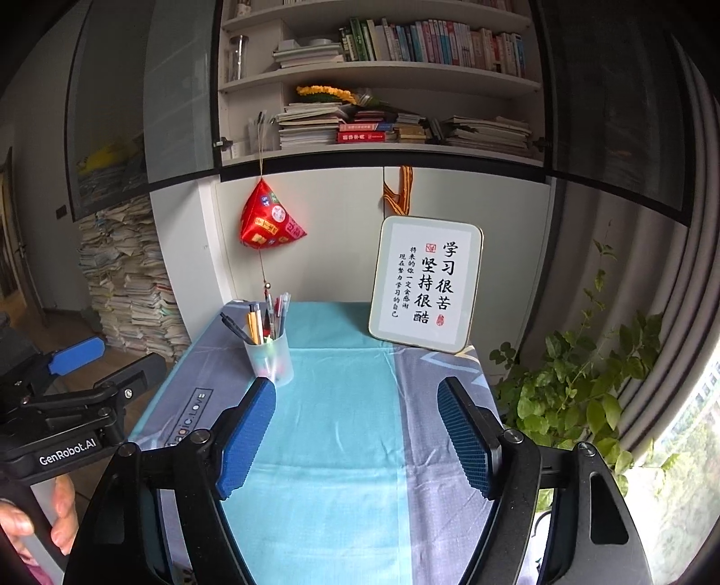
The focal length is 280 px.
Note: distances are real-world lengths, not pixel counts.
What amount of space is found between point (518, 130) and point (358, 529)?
1076mm

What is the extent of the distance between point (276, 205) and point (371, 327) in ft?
1.40

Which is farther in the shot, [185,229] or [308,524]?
[185,229]

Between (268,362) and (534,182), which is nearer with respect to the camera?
(268,362)

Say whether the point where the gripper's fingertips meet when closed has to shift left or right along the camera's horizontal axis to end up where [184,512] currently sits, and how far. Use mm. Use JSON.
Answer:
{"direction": "left", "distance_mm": 43}

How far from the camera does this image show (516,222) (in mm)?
721

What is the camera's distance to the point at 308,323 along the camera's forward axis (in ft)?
1.98

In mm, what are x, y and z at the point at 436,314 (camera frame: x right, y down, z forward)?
(145, 13, 499)

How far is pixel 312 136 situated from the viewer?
0.71 metres

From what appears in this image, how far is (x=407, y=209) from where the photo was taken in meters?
0.73

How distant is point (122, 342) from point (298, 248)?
1.37m

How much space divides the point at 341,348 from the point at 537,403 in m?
0.46

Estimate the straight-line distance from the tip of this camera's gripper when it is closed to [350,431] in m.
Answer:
0.27

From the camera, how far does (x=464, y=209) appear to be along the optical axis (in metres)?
0.72

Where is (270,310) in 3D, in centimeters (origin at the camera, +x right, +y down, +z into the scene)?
(-13.9, 0.4, 42.9)

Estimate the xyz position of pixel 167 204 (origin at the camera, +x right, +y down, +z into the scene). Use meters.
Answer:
(-0.625, -0.337, 0.710)

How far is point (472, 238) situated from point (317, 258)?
50.4 centimetres

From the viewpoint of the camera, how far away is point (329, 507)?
26.2cm

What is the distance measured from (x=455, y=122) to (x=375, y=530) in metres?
0.99

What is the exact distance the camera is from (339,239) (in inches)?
31.82

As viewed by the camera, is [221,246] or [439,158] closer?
[439,158]

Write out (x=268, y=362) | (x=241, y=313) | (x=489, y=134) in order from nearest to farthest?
(x=268, y=362) < (x=241, y=313) < (x=489, y=134)

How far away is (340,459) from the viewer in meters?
0.32

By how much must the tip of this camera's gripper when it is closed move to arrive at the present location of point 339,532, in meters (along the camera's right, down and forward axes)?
(-0.022, 0.215, 0.105)

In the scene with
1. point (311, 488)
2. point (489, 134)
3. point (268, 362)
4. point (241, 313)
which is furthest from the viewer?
point (489, 134)

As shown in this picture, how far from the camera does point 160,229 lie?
758mm

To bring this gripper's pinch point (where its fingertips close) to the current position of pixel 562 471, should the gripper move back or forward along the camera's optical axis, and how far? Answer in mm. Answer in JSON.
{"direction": "back", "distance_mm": 69}
